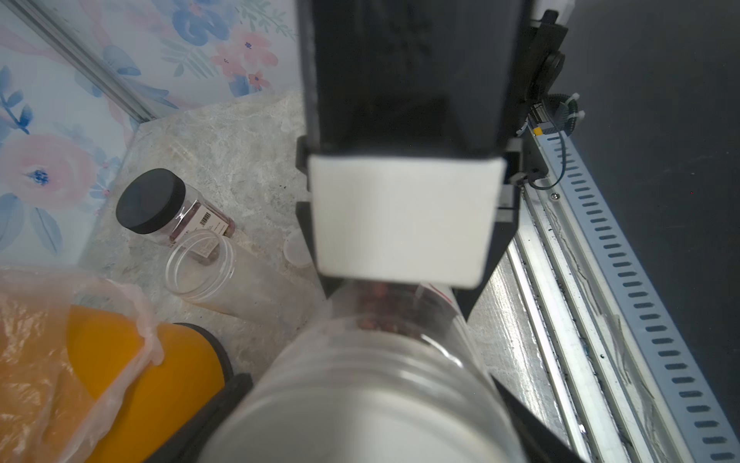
Prompt: The black lid @ (150, 203) is on the left or the right of the end effector?
[a] left
[b] right
Response: a

Prompt: If we only count the gripper's forward direction, how far is the black lid @ (150, 203) from the fingertips?
[a] 245 mm
[b] 469 mm
Response: a

